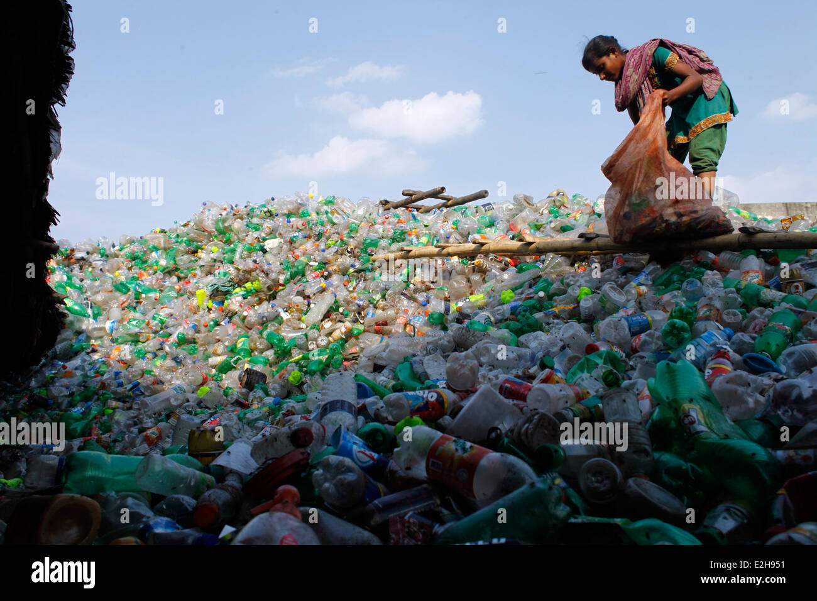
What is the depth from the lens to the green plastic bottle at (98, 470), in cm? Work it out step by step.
Edges: (63, 488), (141, 489)
Physical span across the line of sight ≈ 27.9 cm
Span in the image = √((141 − 63)² + (489 − 488)²) = 78 px
Focal length ≈ 500 px
Depth = focal length × physical span / span in the image = 500 × 27.9 / 78 = 178.8 cm
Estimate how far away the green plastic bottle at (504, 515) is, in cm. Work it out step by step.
Edges: (434, 544), (560, 480)
Physical span across the line of sight ≈ 34.7 cm
Span in the image = √((560 − 434)² + (544 − 480)²) = 141 px
Depth = focal length × physical span / span in the image = 500 × 34.7 / 141 = 123.0 cm
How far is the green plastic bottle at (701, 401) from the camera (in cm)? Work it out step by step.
Edges: (660, 362), (738, 438)
Physical span across the line of sight ≈ 37.3 cm
Span in the image = √((738 − 660)² + (438 − 362)²) = 109 px
Depth = focal length × physical span / span in the image = 500 × 37.3 / 109 = 171.1 cm
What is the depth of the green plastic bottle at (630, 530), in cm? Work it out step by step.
Edges: (561, 532), (692, 534)
Physical span across the line of sight ≈ 30.4 cm
Span in the image = √((692 − 561)² + (534 − 532)²) = 131 px
Depth = focal length × physical span / span in the image = 500 × 30.4 / 131 = 116.0 cm
